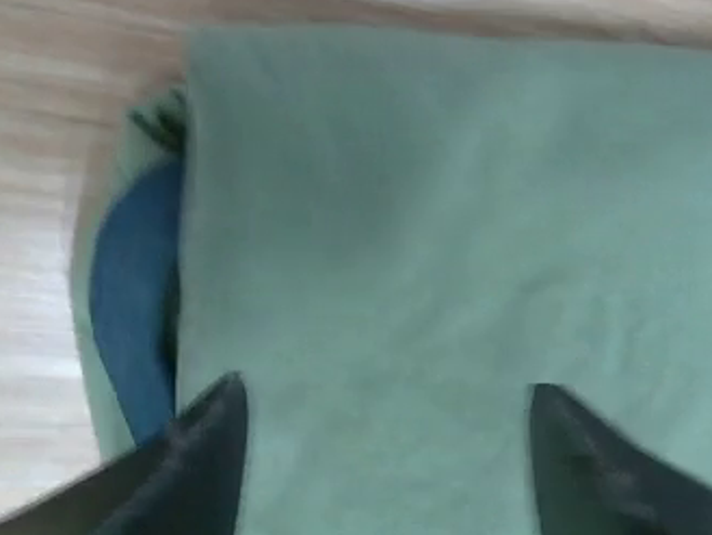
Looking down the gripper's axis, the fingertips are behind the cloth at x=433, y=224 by 4 cm.
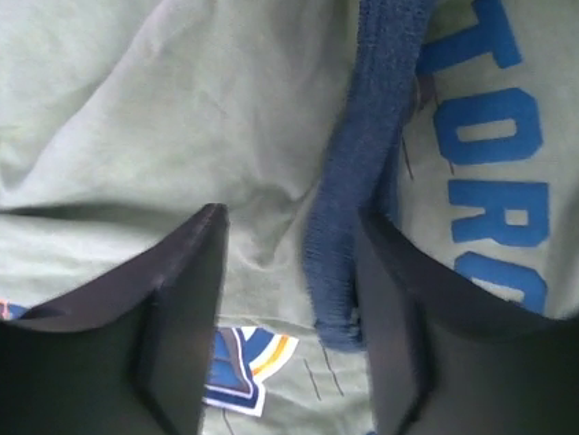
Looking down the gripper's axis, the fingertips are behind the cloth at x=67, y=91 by 5 cm.
